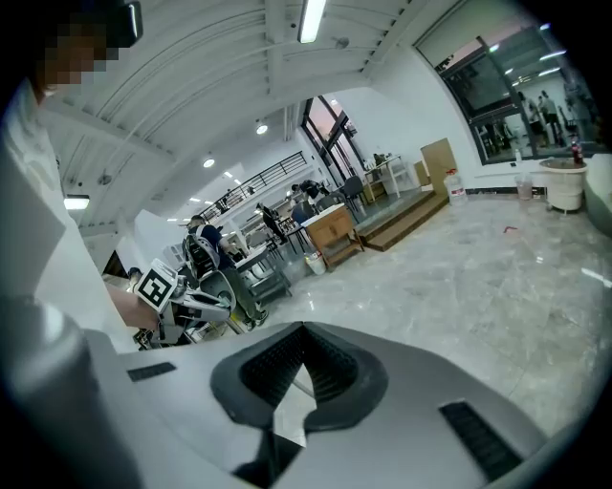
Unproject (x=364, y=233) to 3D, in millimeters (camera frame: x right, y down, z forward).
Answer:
(895, -249, 2016)

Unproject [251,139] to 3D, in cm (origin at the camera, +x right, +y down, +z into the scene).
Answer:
(-230.7, -480.5, 510.7)

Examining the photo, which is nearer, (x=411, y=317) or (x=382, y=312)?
(x=411, y=317)

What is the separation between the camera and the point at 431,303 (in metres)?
0.759

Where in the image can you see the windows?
(497, 95)

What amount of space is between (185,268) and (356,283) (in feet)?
8.993

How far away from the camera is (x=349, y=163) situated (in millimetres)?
4703

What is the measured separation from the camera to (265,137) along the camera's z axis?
5.335 metres

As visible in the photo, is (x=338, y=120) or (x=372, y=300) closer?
(x=372, y=300)

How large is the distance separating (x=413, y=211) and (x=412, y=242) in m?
0.832

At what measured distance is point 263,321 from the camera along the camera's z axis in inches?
68.25

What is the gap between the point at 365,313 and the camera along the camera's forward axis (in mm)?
1046

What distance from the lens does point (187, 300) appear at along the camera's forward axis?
0.236 meters

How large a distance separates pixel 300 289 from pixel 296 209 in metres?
1.407

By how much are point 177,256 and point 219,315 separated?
413.5cm

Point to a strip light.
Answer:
[308,19]

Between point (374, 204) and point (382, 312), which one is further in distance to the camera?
point (374, 204)

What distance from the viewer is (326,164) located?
6.116 metres

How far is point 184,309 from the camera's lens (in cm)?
21.7
